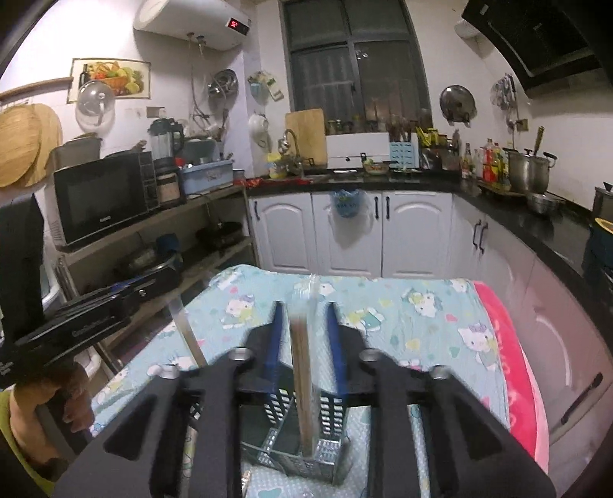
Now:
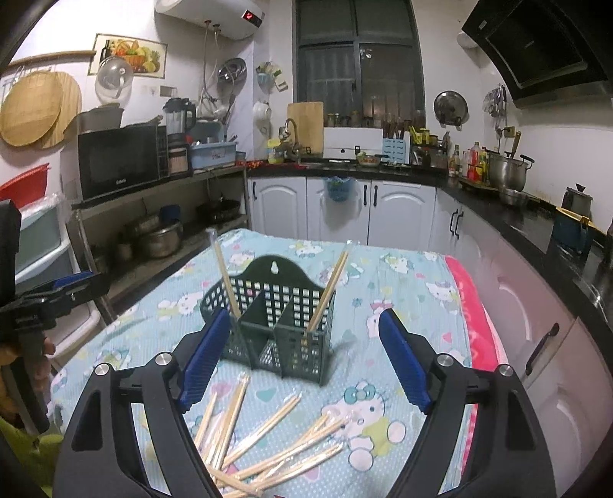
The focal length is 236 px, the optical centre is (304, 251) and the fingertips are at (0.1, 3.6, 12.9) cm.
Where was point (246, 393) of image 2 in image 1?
[246, 494]
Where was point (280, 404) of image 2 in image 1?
out of view
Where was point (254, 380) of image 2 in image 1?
[256, 479]
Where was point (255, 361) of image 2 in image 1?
[255, 460]
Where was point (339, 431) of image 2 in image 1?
out of view
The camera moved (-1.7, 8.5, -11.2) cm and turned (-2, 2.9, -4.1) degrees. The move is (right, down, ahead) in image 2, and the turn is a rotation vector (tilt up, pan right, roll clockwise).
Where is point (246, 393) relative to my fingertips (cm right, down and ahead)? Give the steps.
Match in image 1: (246, 494)
Lens distortion: too large to triangulate
Depth ~ 28.1 cm
Right of the camera ~ -8.2 cm
Down from the camera ~ 20.1 cm
Offset = (right, down, depth) - fingertips = (-8.2, 20.1, 28.1) - (0.1, 3.6, 12.9) = (-8.3, 16.5, 15.2) cm
Between the fingers? no
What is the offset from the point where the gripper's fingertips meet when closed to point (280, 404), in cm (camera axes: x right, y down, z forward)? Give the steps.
Match in image 1: out of view, so can't triangulate
Depth ~ 26.8 cm
Right of the camera ~ -3.2 cm
Down from the camera ~ 20.6 cm
Offset = (right, down, depth) - fingertips = (-3.2, 20.6, 26.8) - (0.1, 3.6, 12.9) = (-3.3, 17.0, 13.9) cm
Between the fingers? no
